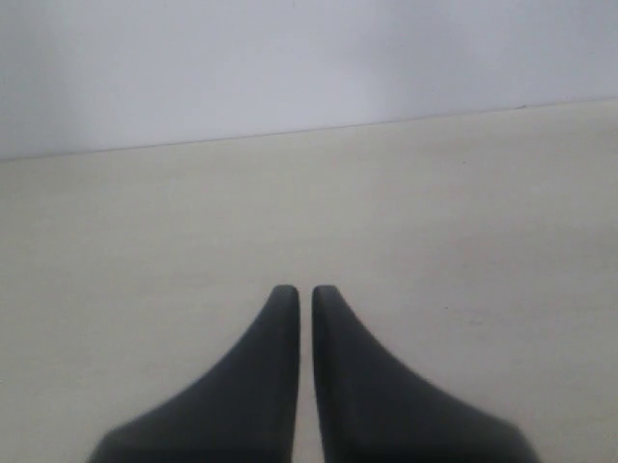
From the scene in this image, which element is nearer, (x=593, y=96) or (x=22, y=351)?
(x=22, y=351)

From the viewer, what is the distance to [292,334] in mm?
92

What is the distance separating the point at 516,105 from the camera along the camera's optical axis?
630 millimetres

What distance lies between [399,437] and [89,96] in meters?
0.593

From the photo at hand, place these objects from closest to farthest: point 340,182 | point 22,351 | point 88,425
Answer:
point 88,425
point 22,351
point 340,182

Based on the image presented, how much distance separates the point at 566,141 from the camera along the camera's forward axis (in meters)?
0.582

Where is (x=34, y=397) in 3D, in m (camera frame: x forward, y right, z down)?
(0.320, -0.182, 0.125)

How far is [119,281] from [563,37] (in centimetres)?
56.5

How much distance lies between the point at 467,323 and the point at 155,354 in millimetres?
228

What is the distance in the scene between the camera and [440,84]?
598 millimetres

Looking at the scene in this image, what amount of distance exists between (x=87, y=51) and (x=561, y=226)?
522 millimetres

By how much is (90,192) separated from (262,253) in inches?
9.10

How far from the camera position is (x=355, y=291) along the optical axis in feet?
1.263

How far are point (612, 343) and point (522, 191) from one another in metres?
0.197

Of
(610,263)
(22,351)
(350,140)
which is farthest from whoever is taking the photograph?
(350,140)

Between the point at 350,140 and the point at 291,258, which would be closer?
the point at 291,258

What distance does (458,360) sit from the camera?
0.326 metres

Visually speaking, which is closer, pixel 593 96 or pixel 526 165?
pixel 526 165

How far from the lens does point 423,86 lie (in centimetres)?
59.7

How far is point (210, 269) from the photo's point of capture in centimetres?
41.7

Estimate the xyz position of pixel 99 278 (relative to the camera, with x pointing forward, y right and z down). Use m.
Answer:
(0.413, -0.179, 0.059)

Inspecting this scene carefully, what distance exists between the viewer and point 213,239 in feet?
1.480

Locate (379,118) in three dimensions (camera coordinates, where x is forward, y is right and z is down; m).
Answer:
(0.619, 0.095, -0.120)
